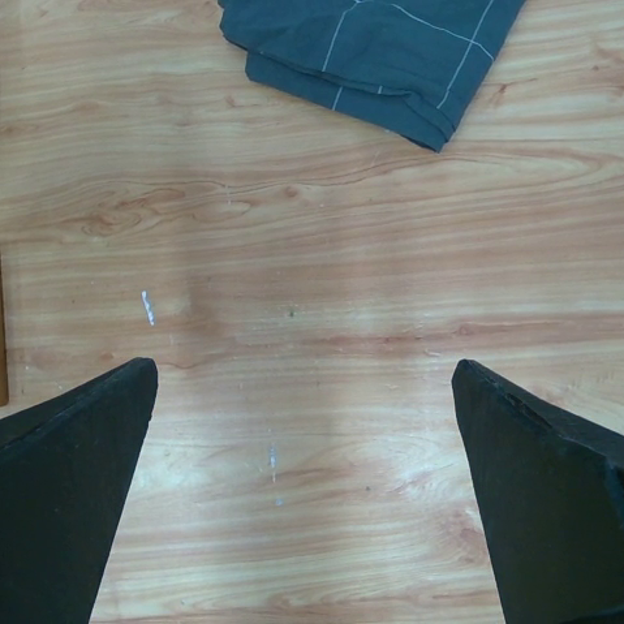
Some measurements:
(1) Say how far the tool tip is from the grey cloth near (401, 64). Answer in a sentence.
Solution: The distance separating the grey cloth near (401, 64) from the fingertips is 27.1 cm.
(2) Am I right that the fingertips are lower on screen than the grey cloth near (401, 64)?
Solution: Yes.
